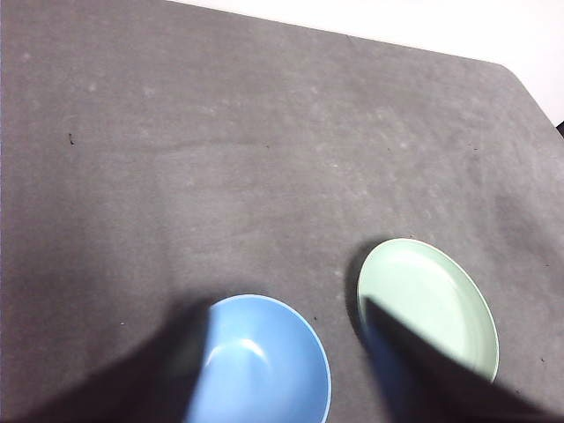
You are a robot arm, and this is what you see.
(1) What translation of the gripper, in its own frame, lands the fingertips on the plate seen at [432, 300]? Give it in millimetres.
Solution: In the end effector's own frame, reaching the plate seen at [432, 300] takes a move of 183 mm right, 216 mm down and 339 mm forward.
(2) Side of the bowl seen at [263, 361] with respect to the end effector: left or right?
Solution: For alignment with the bowl seen at [263, 361], the direction of travel is left.
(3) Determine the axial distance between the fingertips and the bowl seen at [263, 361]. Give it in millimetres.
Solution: Looking down the gripper's axis, the fingertips are behind the bowl seen at [263, 361] by 206 mm.
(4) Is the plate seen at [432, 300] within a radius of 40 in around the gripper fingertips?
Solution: Yes.
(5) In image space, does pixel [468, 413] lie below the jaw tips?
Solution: Yes.
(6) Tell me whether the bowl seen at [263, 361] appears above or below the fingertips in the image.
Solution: The bowl seen at [263, 361] appears below the fingertips in the image.
